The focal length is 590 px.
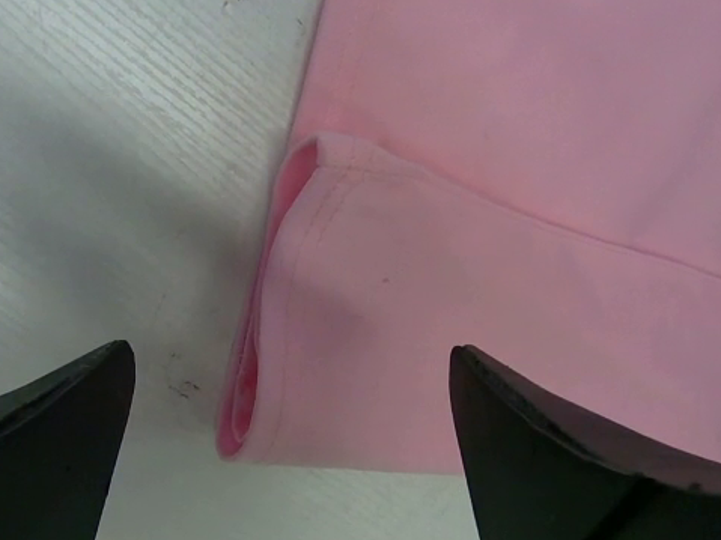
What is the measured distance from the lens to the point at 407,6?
0.630ft

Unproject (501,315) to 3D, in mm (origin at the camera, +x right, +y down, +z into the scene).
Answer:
(55, 18, 238)

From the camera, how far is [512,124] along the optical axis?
0.22 m

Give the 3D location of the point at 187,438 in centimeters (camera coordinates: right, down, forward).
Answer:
(-5.9, 5.7, 19.6)

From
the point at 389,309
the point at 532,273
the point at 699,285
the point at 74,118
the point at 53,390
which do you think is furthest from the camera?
the point at 699,285

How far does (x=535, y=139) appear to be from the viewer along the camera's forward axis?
0.22m

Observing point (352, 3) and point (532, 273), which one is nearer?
point (352, 3)

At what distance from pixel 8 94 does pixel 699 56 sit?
0.820 feet

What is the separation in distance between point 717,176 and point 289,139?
0.19 metres

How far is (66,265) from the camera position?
16.8cm

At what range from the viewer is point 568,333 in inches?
9.98

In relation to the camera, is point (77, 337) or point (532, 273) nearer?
point (77, 337)

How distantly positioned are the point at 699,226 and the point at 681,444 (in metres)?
0.11

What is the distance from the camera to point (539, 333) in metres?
0.25

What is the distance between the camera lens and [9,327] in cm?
16.5

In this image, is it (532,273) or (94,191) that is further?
(532,273)

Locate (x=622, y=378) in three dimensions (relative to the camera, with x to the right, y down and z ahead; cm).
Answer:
(11.7, 4.9, 27.2)

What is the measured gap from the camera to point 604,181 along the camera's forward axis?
0.796 ft

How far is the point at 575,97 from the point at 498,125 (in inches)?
1.37

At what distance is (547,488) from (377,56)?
0.478 feet

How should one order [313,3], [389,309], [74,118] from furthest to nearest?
[389,309], [313,3], [74,118]

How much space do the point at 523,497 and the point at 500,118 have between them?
0.15 meters

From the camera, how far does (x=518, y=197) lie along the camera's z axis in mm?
228
